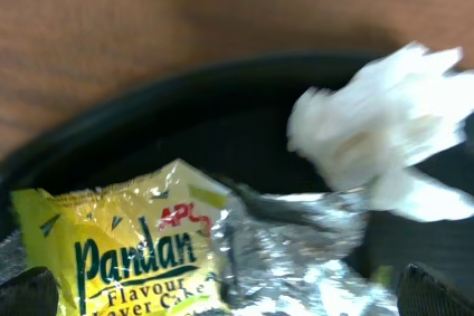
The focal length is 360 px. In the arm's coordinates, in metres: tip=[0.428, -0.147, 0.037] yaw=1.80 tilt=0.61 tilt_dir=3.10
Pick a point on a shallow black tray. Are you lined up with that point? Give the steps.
Shallow black tray: pixel (205, 117)
Where the gripper would land if it went straight down: (211, 268)
Error right in the picture ≈ -0.002 m
Error up in the picture ≈ 0.053 m
Picture right, in the arm's axes = (cos(yaw), sin(yaw)) = (cos(1.80), sin(1.80)) = (-0.227, 0.974)
Picture up, in the arm's axes = (-sin(yaw), cos(yaw)) = (-0.974, -0.227)
Move = error right × picture right + error up × picture up = -0.002 × (-0.227, 0.974) + 0.053 × (-0.974, -0.227) = (-0.051, -0.014) m
New position = tip + move = (0.428, -0.147) + (-0.051, -0.014) = (0.377, -0.161) m
Length of the move = √((-0.051)² + (-0.014)²) = 0.053 m
Lined up (within 0.02 m)? 0.053 ≥ 0.02, so no
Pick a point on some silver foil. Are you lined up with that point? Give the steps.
Silver foil: pixel (316, 312)
Where the gripper would land if it went straight down: (211, 268)
Error right in the picture ≈ 0.036 m
Error up in the picture ≈ -0.016 m
Picture right, in the arm's axes = (cos(yaw), sin(yaw)) = (cos(1.80), sin(1.80)) = (-0.227, 0.974)
Picture up, in the arm's axes = (-sin(yaw), cos(yaw)) = (-0.974, -0.227)
Move = error right × picture right + error up × picture up = 0.036 × (-0.227, 0.974) + (-0.016) × (-0.974, -0.227) = (0.007, 0.039) m
New position = tip + move = (0.428, -0.147) + (0.007, 0.039) = (0.435, -0.108) m
Length of the move = √(0.007² + 0.039²) = 0.040 m
Lined up (within 0.02 m)? 0.040 ≥ 0.02, so no
